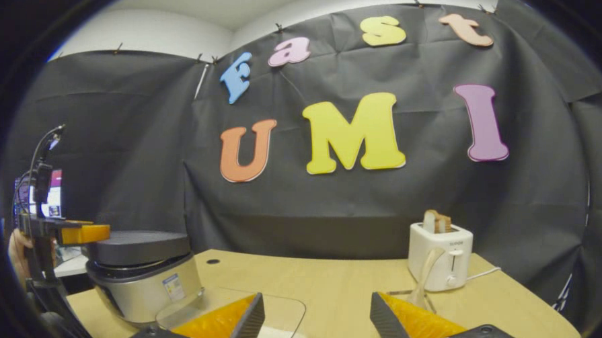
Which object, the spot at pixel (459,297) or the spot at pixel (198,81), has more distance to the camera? the spot at pixel (198,81)
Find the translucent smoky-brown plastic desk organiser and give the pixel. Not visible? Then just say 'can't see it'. can't see it
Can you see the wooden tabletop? yes
